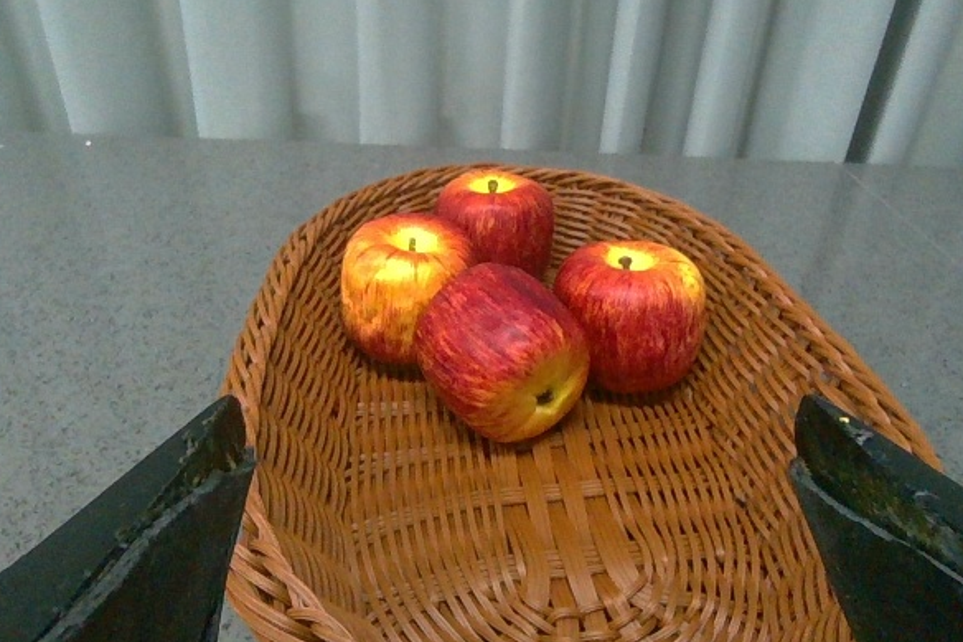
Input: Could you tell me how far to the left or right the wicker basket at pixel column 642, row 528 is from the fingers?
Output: right by 6.5 cm
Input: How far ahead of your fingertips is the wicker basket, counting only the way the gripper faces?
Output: 9.0 cm
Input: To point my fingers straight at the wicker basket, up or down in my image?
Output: down
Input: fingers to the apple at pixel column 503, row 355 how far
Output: 15.3 cm
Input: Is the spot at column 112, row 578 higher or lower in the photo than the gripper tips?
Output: lower
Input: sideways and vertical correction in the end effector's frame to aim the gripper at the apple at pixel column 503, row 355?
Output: right by 1.2 cm, down by 8.7 cm
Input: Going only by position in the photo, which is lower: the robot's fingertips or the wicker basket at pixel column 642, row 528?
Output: the wicker basket at pixel column 642, row 528
